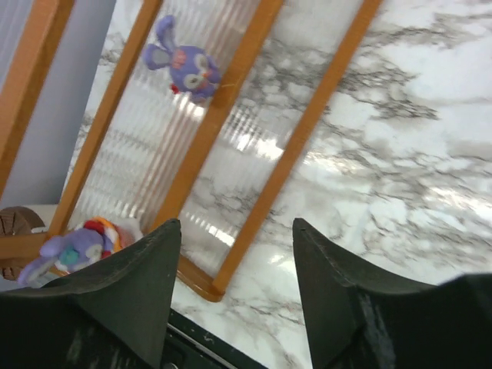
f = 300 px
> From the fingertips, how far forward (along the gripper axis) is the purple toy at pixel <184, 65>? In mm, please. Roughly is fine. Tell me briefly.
Roughly 142 mm ahead of the tips.
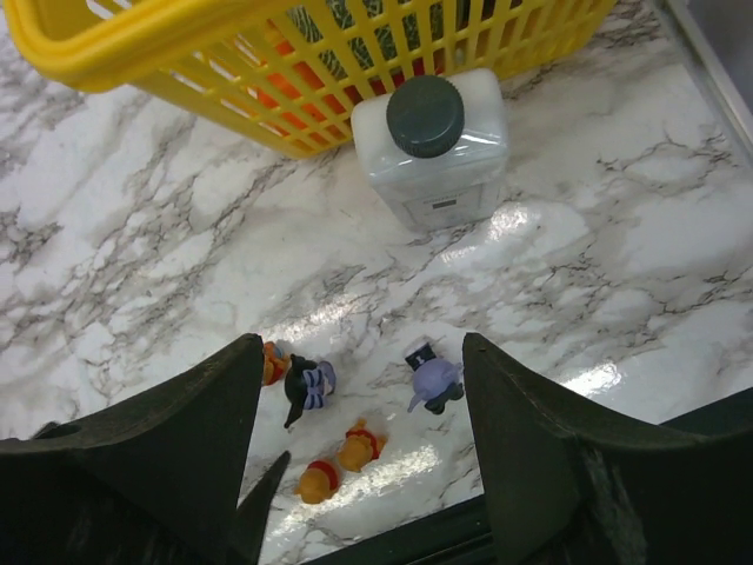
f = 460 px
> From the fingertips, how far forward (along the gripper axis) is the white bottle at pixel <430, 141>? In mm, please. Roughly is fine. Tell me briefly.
Roughly 102 mm ahead of the tips.
